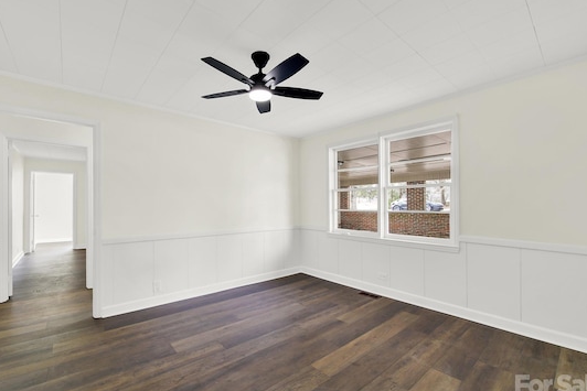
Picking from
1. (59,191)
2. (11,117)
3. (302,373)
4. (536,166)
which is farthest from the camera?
(59,191)

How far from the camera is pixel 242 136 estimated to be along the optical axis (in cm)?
448

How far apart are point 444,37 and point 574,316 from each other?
2.72m

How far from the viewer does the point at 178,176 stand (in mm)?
3732

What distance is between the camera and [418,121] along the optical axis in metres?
3.74

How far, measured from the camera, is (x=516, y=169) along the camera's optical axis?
3006 mm

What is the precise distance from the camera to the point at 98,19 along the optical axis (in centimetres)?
187

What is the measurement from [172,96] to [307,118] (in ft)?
6.11

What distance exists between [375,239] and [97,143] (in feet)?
12.5

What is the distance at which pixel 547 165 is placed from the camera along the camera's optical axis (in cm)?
283

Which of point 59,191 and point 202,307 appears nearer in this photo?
point 202,307

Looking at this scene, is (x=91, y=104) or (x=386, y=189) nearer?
(x=91, y=104)

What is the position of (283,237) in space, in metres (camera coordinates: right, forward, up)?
(-0.21, 5.03, -0.76)

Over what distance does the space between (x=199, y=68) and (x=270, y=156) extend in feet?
7.91

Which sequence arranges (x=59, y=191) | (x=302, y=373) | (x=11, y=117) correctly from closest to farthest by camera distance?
(x=302, y=373), (x=11, y=117), (x=59, y=191)

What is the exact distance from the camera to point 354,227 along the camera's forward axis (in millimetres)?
4730

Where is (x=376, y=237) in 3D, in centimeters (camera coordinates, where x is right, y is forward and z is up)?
(121, 418, -62)

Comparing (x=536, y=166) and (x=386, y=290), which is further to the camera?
(x=386, y=290)

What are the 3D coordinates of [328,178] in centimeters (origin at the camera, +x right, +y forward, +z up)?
(58, 486, 28)

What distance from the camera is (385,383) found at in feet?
6.76

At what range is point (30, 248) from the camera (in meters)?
6.74

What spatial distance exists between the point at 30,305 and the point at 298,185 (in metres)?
4.32

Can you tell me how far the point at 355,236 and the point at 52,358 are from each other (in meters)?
3.80
